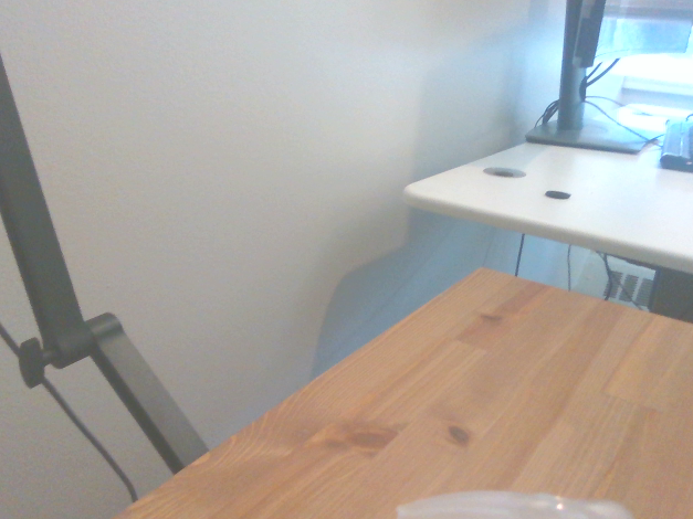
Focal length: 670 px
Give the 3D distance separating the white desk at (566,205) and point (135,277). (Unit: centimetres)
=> 60.4 cm
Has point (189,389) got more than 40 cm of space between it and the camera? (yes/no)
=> Yes
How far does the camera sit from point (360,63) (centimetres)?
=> 98.8 cm
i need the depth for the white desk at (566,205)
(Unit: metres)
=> 0.972 m
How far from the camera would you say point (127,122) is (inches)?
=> 26.9 in
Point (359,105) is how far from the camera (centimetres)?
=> 101.4 cm
